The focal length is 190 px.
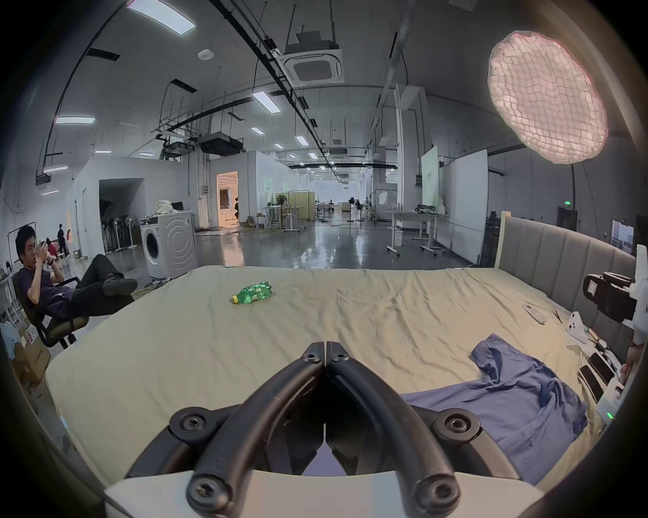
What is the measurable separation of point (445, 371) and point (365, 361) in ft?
0.638

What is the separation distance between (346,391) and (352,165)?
24.497ft

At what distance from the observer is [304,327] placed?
0.532 meters

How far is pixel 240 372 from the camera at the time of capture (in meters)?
0.354

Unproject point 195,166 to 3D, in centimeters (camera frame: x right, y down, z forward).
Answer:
(-476.9, -345.7, 555.4)

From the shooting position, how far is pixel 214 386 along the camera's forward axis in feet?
0.991

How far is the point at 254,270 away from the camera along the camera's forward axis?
101.3 centimetres

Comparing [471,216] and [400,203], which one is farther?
[400,203]

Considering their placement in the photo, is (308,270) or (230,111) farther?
(230,111)

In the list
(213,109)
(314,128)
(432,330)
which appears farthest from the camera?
(314,128)

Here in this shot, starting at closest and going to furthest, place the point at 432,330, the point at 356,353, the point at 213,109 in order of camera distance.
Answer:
the point at 356,353 → the point at 432,330 → the point at 213,109

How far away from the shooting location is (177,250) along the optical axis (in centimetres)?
199.3

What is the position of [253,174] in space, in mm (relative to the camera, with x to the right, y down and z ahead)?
(-2561, -3074, 6221)

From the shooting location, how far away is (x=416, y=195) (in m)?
5.190

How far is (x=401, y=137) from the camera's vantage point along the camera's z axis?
16.158 feet

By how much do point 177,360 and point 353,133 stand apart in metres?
8.334

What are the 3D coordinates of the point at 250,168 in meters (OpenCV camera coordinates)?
(-2.679, -3.318, 6.179)

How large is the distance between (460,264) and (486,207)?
0.984 metres

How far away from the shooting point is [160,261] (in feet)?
5.969

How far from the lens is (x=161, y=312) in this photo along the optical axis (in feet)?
1.779

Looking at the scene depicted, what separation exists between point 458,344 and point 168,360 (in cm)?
77.0

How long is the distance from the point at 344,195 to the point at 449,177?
4.207 m

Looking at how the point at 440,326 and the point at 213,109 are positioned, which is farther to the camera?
the point at 213,109
